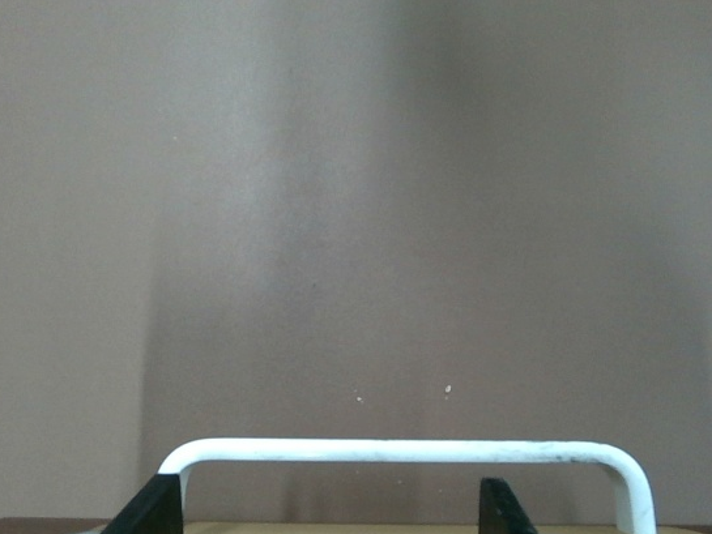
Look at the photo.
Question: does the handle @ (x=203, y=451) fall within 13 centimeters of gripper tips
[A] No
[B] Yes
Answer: [B] Yes

